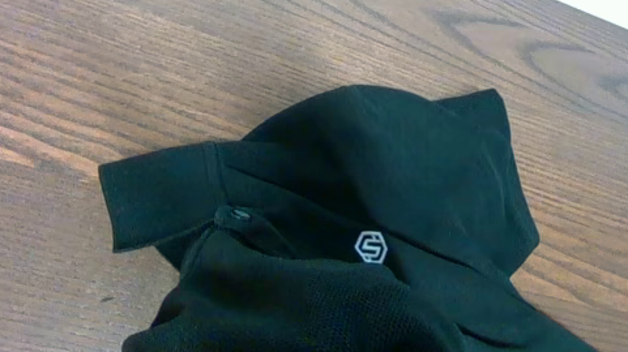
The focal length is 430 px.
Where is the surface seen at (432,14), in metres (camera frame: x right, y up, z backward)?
(0.118, 0.159, -0.411)

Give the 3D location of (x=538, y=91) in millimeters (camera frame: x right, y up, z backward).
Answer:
(223, 84, -401)

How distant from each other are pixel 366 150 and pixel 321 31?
0.130 m

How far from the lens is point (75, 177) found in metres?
0.278

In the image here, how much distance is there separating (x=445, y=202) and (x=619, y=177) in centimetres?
20.5

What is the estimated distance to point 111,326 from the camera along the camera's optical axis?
0.814 feet

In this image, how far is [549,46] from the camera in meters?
0.432

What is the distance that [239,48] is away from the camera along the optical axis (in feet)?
1.131

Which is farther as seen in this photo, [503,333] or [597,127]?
[597,127]

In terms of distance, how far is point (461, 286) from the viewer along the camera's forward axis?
0.295m

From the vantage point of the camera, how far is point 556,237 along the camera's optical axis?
13.29 inches

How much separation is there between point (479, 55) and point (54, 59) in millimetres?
356

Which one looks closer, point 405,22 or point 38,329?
point 38,329

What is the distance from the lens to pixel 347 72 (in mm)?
359

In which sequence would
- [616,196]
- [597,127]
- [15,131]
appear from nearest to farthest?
1. [15,131]
2. [616,196]
3. [597,127]

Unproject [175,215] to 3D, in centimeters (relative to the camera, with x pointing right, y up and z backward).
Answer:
(-8.6, -2.5, -27.4)

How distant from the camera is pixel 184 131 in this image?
0.306 metres

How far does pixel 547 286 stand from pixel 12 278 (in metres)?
0.360

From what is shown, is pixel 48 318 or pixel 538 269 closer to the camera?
pixel 48 318

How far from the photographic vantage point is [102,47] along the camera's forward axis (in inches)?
12.56

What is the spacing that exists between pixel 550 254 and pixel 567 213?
47 mm

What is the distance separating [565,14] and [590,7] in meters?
0.037

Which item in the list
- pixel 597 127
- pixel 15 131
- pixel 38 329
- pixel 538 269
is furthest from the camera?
pixel 597 127
